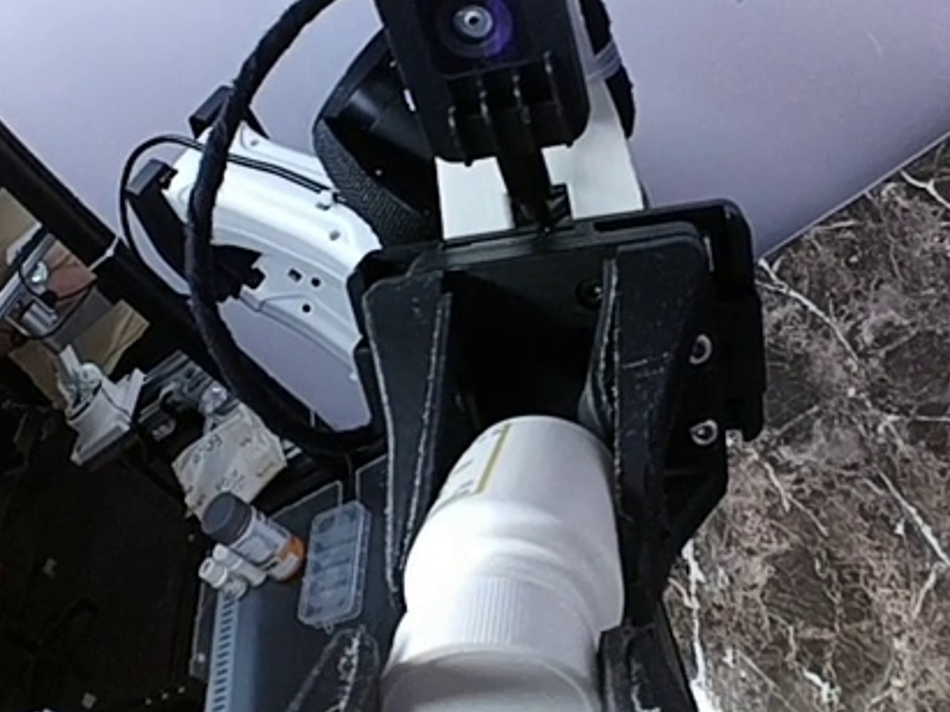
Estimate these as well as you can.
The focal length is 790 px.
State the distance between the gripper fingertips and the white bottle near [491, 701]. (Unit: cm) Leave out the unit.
1.1
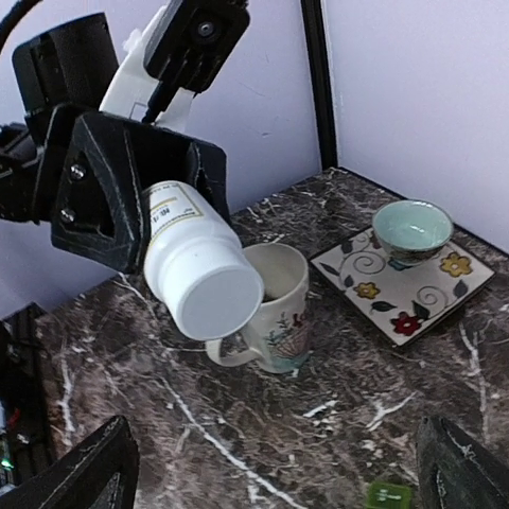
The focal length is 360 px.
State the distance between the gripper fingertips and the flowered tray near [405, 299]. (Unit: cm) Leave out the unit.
41.7
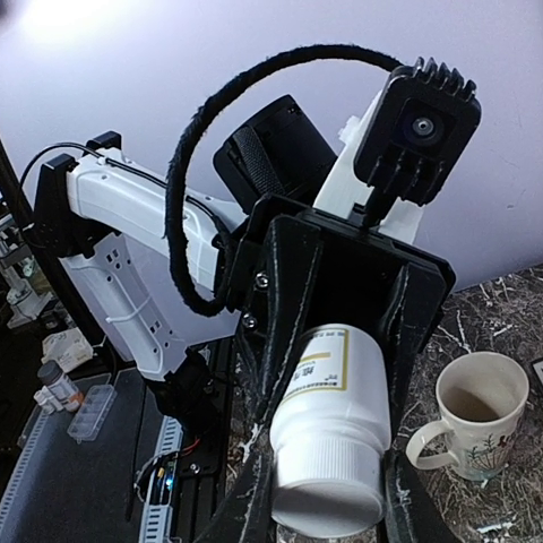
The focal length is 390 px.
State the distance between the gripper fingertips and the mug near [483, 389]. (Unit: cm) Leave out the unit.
34.1
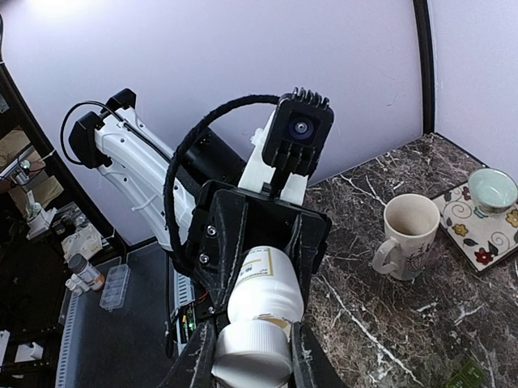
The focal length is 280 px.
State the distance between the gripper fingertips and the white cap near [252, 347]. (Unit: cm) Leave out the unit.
1.9
